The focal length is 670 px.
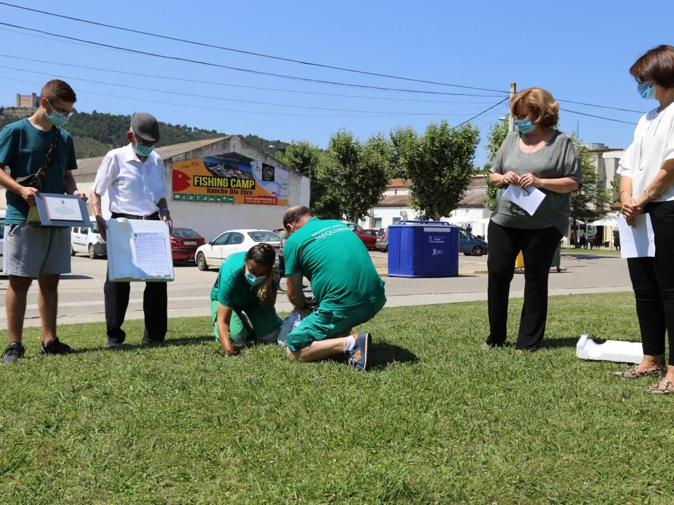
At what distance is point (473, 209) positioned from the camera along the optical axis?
61172 mm

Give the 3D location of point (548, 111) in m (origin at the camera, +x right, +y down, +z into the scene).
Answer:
(1.55, -1.03, 4.88)

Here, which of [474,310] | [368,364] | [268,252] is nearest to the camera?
[368,364]

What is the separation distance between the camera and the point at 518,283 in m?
16.2

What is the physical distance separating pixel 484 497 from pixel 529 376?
1718mm

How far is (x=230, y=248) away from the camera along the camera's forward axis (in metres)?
21.2

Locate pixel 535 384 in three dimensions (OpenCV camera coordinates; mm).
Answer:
(1168, 773, 3923)

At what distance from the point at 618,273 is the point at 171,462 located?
71.5ft

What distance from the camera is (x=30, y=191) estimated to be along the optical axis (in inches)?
183

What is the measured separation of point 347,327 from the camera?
459 cm

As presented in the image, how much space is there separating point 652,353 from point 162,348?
347 cm

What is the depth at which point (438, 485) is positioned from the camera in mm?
2594

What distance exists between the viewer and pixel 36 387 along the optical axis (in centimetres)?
382

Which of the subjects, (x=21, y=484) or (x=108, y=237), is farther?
(x=108, y=237)

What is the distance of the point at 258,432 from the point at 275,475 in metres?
0.45

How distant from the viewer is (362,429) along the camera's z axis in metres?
3.14

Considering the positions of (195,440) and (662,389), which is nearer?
(195,440)

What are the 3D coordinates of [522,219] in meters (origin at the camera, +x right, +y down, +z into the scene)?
(1.38, -0.24, 4.97)

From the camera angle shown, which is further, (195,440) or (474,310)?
(474,310)

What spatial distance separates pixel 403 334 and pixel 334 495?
10.9 ft

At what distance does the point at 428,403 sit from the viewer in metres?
3.52

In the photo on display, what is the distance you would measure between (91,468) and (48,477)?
0.16 m

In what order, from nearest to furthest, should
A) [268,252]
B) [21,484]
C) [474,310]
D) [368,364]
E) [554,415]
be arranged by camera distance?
[21,484] < [554,415] < [368,364] < [268,252] < [474,310]
